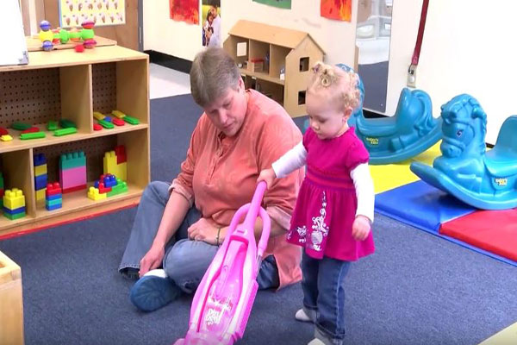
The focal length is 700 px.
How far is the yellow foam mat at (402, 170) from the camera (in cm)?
385.5
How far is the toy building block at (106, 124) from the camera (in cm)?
333.8
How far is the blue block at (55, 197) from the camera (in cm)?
321.1
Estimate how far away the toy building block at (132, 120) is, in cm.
344.7
